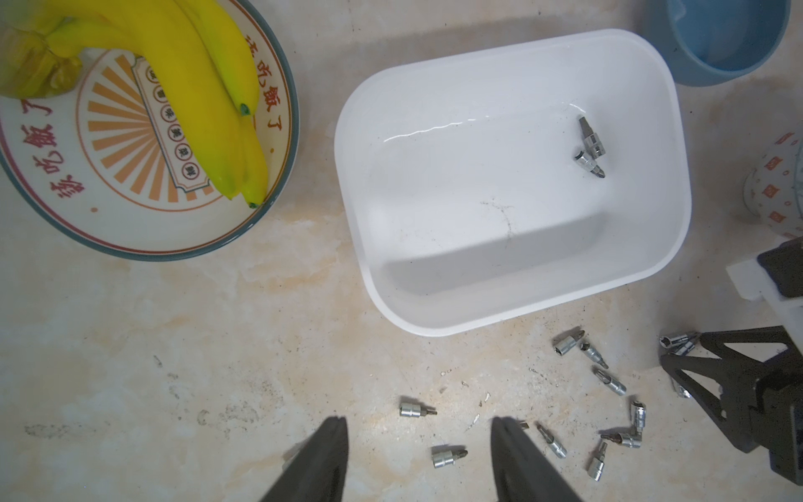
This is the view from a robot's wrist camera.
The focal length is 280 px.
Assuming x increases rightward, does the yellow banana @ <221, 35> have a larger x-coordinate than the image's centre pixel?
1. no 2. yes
1
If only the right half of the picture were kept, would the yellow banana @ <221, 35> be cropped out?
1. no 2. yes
2
